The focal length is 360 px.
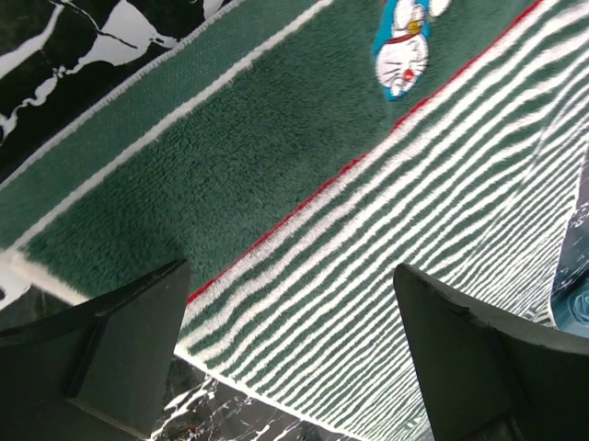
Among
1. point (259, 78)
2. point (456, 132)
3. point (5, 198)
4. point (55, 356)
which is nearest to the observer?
point (55, 356)

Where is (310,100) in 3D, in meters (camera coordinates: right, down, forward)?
(0.006, -0.051, 0.149)

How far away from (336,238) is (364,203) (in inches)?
1.01

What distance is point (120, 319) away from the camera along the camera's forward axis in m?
0.09

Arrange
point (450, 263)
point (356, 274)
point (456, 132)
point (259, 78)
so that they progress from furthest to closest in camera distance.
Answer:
point (450, 263) → point (356, 274) → point (456, 132) → point (259, 78)

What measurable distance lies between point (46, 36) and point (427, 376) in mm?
147

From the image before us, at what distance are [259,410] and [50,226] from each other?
21.0cm

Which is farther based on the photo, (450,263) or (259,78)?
(450,263)

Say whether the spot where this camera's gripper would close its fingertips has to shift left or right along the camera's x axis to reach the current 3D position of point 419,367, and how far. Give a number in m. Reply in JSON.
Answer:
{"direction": "right", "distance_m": 0.043}

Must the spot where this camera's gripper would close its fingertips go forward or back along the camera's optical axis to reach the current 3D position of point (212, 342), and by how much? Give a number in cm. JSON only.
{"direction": "forward", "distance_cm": 4.7}

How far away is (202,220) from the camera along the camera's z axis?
0.499ft

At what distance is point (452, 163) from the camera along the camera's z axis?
0.23 m

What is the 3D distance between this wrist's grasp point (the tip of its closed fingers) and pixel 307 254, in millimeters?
53

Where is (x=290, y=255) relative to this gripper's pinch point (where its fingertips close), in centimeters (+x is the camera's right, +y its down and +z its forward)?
(-0.1, -0.2, 4.4)

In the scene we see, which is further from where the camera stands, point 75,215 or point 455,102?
point 455,102

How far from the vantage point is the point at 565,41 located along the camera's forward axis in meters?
0.22

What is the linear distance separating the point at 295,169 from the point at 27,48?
0.10 metres

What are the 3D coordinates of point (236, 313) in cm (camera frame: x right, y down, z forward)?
(-3.2, 4.9, 19.6)

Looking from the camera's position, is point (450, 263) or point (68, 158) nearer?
point (68, 158)

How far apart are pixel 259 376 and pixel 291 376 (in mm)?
33

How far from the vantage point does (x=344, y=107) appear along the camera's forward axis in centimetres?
16.0

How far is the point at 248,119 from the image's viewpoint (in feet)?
0.46

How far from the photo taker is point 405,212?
0.751ft

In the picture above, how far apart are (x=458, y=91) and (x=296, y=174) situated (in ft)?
0.34

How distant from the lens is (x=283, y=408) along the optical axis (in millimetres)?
287

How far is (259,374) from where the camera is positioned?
9.48 inches

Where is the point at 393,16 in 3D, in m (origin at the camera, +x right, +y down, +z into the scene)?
(0.041, -0.086, 0.148)
